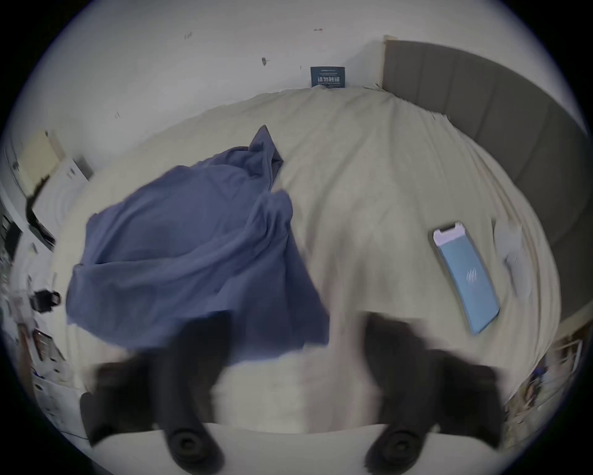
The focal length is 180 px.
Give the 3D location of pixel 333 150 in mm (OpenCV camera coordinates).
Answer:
(61, -144, 263)

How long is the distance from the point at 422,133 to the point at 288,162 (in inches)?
11.09

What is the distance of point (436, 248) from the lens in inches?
6.12

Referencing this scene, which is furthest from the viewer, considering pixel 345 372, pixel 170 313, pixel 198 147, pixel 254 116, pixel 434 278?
pixel 254 116

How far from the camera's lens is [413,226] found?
175 millimetres

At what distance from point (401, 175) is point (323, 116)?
25.6 cm

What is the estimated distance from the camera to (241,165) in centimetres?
25.1

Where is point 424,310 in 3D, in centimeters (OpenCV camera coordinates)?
(12.2, 6.9, 12.9)

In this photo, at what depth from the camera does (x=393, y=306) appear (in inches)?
5.47

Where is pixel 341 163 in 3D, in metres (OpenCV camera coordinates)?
(0.068, -0.111, 0.242)

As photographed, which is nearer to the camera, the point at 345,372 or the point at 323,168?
the point at 345,372

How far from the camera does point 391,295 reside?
14.5cm

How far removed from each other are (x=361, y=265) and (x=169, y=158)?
1.989 feet

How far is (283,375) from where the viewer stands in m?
0.125

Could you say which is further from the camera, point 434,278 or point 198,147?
point 198,147

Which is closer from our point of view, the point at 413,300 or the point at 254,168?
the point at 413,300

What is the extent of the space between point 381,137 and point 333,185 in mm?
158

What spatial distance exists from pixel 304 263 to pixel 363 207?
3.84 inches

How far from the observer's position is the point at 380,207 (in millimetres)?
194

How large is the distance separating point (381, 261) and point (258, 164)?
0.683ft

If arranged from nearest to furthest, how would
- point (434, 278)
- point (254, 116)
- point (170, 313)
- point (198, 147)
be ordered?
point (434, 278) → point (170, 313) → point (198, 147) → point (254, 116)

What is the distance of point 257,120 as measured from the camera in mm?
416

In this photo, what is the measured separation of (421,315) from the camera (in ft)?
0.419
